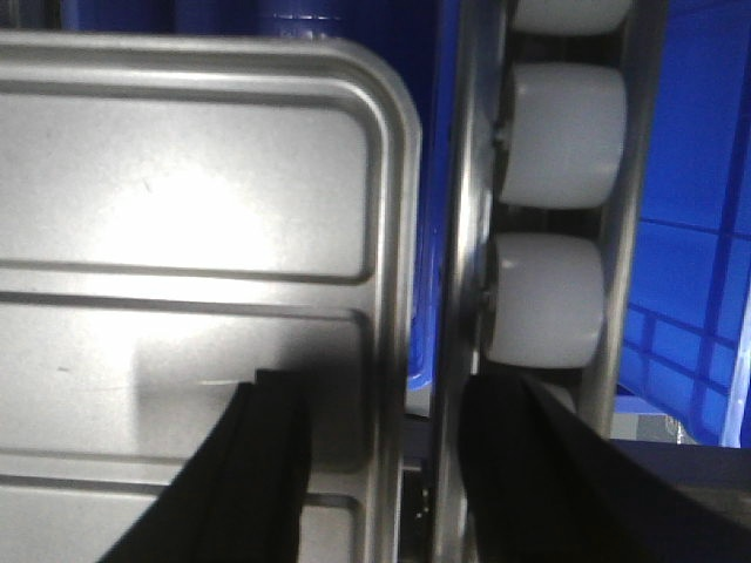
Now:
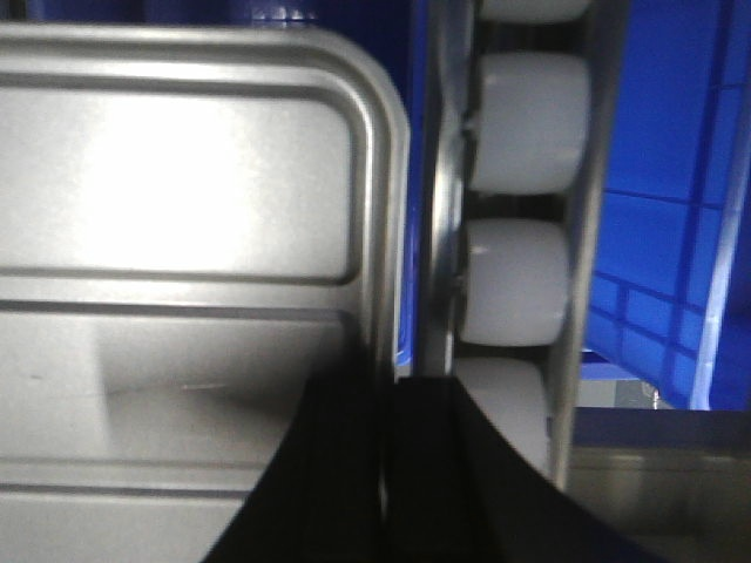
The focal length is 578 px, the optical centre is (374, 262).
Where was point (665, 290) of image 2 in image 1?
[694, 322]
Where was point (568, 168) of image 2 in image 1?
[603, 182]
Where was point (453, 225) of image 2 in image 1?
[481, 238]
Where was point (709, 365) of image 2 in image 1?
[740, 402]
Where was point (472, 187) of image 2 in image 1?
[501, 198]
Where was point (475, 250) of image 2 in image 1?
[505, 264]
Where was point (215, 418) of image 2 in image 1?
hidden
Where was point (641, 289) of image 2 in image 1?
[668, 319]
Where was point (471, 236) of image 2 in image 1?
[500, 249]
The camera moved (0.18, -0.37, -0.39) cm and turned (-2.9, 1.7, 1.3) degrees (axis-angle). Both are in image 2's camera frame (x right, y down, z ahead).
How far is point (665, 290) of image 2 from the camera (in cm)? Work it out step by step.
Match in image 1: (694, 322)
Lens distortion: small
With the camera's turn undone = (694, 322) rotated by (2.9, -1.7, -1.3) degrees = (672, 285)
Disparity in x = 672 - 665 = 7 px, too small to triangulate
Depth ≈ 37.8 cm
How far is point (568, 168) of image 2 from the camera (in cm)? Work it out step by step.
Match in image 1: (603, 182)
Lens distortion: small
With the camera's turn undone = (603, 182) rotated by (2.9, -1.7, -1.3) degrees = (583, 148)
Disparity in y = 148 - 168 = -20 px
Pixels from centre = 148 - 262 = -114 px
Depth = (focal length × move down - pixels from centre × move ahead) / disparity = (578 × (-0.37) - (-114) × (-0.39)) / (-20) = (-213.86 - 44.46) / (-20) = -258.32 / (-20) = 12.9 cm
